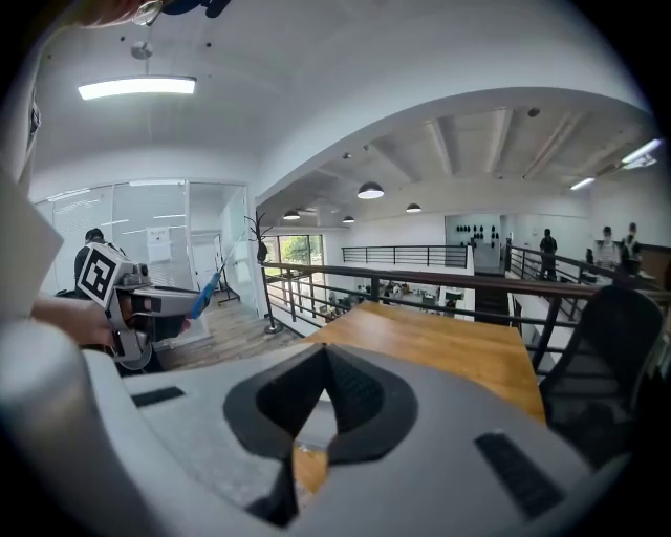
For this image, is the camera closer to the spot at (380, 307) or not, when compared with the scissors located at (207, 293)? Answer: Nope
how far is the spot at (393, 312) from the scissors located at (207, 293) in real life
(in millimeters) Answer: Roughly 1023 mm
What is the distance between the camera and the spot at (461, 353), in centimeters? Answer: Roughly 50.2 cm
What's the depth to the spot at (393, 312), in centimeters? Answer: Roughly 98.8 cm
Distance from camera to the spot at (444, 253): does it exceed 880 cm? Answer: Nope
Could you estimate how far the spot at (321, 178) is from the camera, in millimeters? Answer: Roughly 4766 mm
